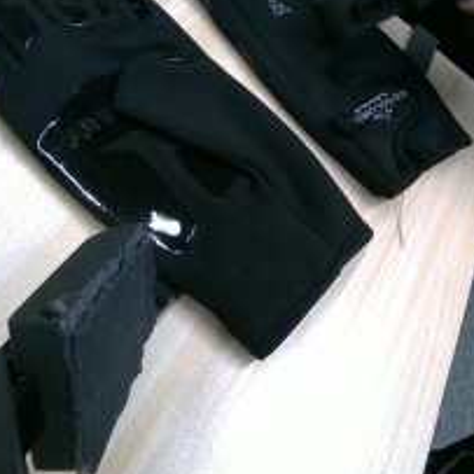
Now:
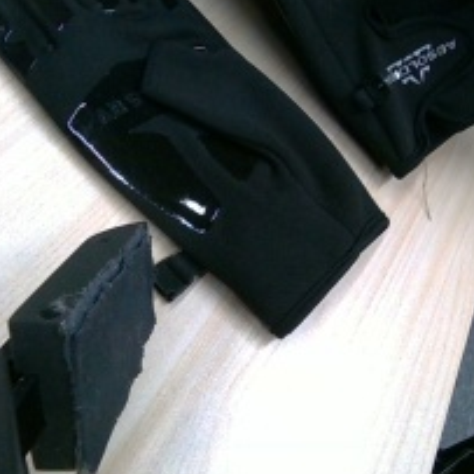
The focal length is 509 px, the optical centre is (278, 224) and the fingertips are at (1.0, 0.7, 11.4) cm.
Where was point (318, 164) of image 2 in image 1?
[300, 178]
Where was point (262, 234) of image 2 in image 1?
[241, 253]
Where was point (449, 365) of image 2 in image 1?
[437, 375]
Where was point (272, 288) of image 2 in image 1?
[252, 307]
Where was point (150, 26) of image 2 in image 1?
[122, 39]
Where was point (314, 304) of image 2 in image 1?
[295, 323]
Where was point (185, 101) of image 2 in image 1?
[159, 116]
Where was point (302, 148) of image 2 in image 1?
[283, 161]
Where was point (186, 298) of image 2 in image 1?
[162, 322]
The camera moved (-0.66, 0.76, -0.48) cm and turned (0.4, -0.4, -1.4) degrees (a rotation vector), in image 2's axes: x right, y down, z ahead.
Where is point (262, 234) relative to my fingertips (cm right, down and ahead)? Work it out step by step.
In image 1: (241, 253)
Lens distortion: small
Without the rotation = (241, 253) rotated by (-0.4, 0.4, 1.4) degrees = (244, 256)
Shift in y = 256 - 234 = 22 px
Pixels from centre = 256 - 224 = 32 px
Depth = (focal length * move down - pixels from centre * move ahead) / shift = (509 * 0.76 - 32 * (-0.48)) / 22 = (386.84 - (-15.36)) / 22 = 402.2 / 22 = 18.3 cm
Right of the camera = (x - centre x) * depth / focal length = (262 - 278) * 18.3 / 509 = -0.6 cm
Down from the camera = (y - centre y) * depth / focal length = (234 - 224) * 18.3 / 509 = 0.4 cm
Offset = (right, down, depth) - fingertips = (-0.6, 0.4, 18.3) - (1.0, 0.7, 11.4) = (-1.6, -0.3, 6.9) cm
Between the fingers? no
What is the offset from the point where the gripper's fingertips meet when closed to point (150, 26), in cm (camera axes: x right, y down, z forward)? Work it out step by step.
In image 1: (122, 39)
Lens distortion: small
Without the rotation = (122, 39) rotated by (-0.4, 0.4, 1.4) degrees = (131, 40)
Shift in x = 131 - 150 = -19 px
Pixels from centre = 131 - 278 = -147 px
Depth = (focal length * move right - pixels from centre * move ahead) / shift = (509 * (-0.66) - (-147) * (-0.48)) / (-19) = (-335.94 - 70.56) / (-19) = -406.5 / (-19) = 21.4 cm
Right of the camera = (x - centre x) * depth / focal length = (150 - 278) * 21.4 / 509 = -5.4 cm
Down from the camera = (y - centre y) * depth / focal length = (26 - 224) * 21.4 / 509 = -8.3 cm
Offset = (right, down, depth) - fingertips = (-5.4, -8.3, 21.4) - (1.0, 0.7, 11.4) = (-6.4, -9.0, 10.0) cm
Between the fingers? no
